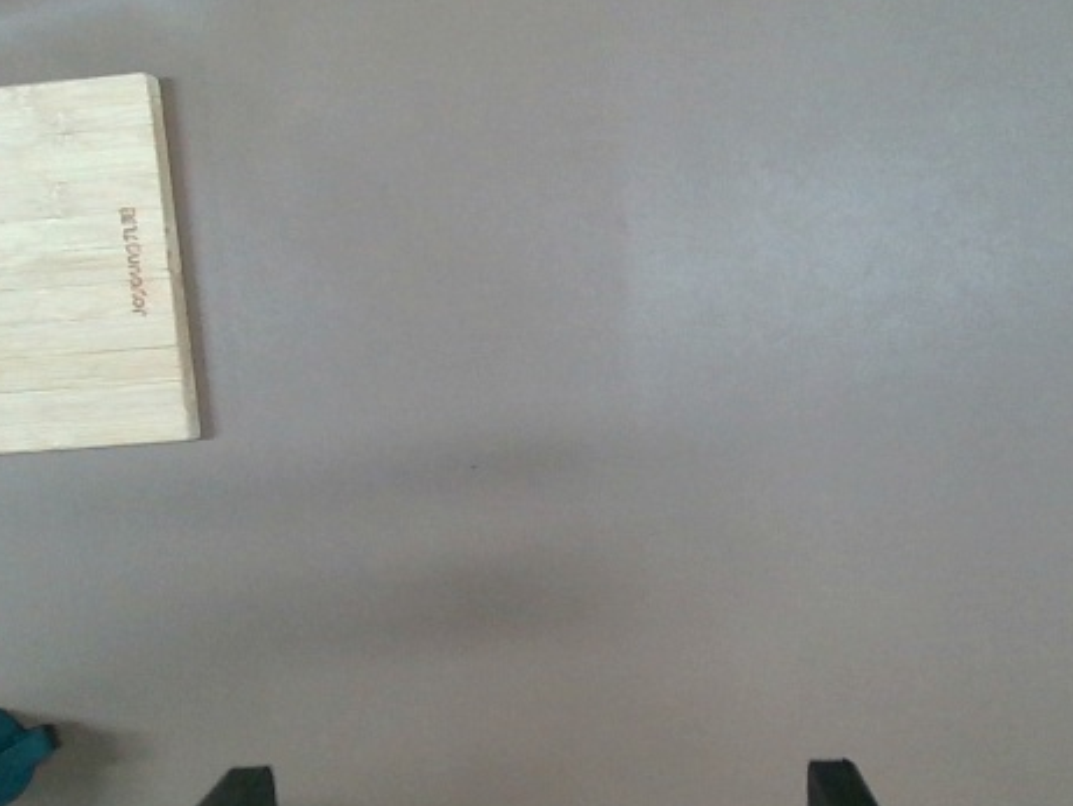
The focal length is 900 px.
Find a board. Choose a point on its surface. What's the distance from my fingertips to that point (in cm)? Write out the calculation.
Where the fingertips would meet: at (546, 772), depth ≈ 16.4 cm
Board: at (45, 299), depth ≈ 59.0 cm
Forward = object depth − fingertip depth = 59.0 − 16.4 = 42.6 cm
Right of the fingertips ≈ -35.9 cm
Down from the fingertips ≈ -15.5 cm
Distance = √(forward² + right² + down²) = √(42.6² + (-35.9)² + (-15.5)²) = 57.8 cm
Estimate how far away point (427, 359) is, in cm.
59.6
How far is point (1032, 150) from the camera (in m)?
0.552
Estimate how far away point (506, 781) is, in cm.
62.6
